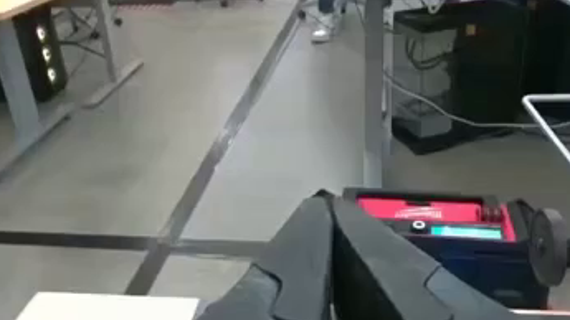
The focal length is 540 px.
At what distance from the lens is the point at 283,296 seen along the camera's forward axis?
6.6 centimetres

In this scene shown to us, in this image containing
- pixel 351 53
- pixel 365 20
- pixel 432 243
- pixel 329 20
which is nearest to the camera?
pixel 432 243

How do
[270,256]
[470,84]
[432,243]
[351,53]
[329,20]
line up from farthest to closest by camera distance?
[329,20] → [351,53] → [470,84] → [432,243] → [270,256]

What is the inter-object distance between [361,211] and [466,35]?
2088 mm

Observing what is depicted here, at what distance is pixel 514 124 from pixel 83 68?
98.51 inches

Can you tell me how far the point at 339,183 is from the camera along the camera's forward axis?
2005 millimetres

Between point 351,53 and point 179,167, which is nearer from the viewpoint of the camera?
point 179,167

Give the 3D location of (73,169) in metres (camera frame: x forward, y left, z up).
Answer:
(2.263, 0.897, -0.037)

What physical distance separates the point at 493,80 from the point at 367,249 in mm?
2238

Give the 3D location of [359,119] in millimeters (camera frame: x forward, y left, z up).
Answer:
(2453, -339, 188)

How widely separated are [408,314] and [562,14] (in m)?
2.394

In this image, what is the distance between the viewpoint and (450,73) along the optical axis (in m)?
2.090

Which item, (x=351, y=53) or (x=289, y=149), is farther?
(x=351, y=53)

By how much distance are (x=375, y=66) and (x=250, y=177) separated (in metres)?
0.640

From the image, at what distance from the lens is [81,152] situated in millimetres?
2381

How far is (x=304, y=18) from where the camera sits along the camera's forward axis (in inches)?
157.32

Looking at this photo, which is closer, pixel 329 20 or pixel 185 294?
pixel 185 294

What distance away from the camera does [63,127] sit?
262.9 centimetres

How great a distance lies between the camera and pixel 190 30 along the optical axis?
13.030 ft

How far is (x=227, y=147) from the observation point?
91.55 inches

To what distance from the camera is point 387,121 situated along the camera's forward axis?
2.171 meters

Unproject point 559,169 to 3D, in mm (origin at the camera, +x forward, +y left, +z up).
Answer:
(1983, -1013, -32)

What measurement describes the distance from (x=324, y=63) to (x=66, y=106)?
145.5 centimetres
